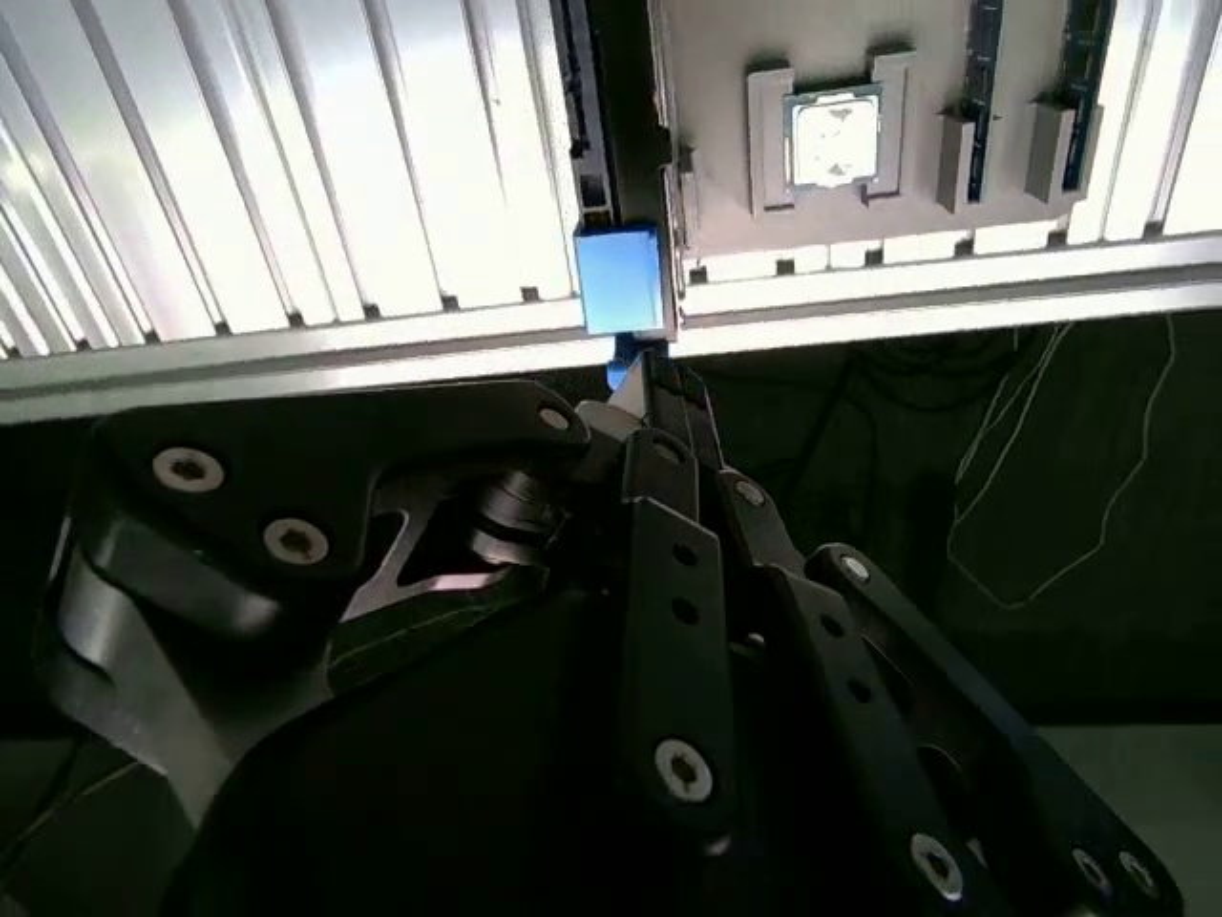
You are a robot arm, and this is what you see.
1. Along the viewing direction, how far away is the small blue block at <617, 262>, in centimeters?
About 18.8 cm.
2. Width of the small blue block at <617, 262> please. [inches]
Around 0.8 in across.
